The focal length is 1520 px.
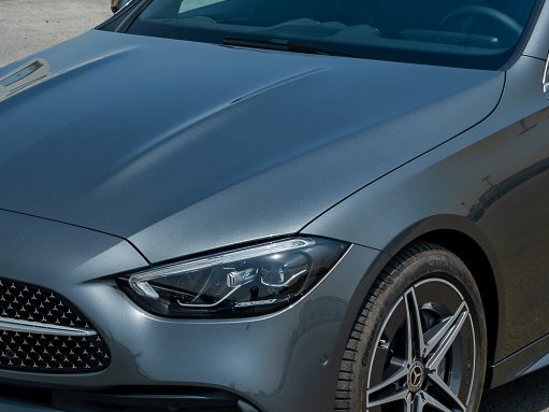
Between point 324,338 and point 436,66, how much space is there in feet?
3.90

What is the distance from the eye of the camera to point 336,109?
172 inches

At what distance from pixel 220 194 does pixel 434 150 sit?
654 mm

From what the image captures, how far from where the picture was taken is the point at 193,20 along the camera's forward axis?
5386mm

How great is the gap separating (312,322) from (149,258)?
434mm

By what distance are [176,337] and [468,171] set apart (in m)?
1.02

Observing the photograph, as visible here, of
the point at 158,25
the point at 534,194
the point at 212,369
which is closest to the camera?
the point at 212,369

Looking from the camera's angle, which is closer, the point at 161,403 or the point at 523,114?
the point at 161,403

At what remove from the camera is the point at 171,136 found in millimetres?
4295

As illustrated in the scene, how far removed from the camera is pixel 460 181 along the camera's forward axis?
4.21 metres

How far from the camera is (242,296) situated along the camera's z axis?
3.78 meters

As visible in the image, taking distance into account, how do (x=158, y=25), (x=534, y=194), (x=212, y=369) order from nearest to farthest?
(x=212, y=369), (x=534, y=194), (x=158, y=25)

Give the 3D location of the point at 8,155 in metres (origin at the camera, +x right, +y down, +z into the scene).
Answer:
(-0.75, -0.14, 4.32)

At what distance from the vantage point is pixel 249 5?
5365mm

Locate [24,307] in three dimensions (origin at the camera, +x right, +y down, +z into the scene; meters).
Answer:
(-0.63, 0.25, 3.84)

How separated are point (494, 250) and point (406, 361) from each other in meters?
0.44

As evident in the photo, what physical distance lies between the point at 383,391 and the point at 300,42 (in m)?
1.38

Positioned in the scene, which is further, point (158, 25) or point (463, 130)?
point (158, 25)

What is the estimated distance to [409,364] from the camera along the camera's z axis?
415 centimetres

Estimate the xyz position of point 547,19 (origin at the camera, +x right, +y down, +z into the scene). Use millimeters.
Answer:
(859, -586, 4765)

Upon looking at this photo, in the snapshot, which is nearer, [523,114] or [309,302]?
[309,302]

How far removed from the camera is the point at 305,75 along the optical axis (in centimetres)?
466

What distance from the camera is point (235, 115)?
14.4 feet
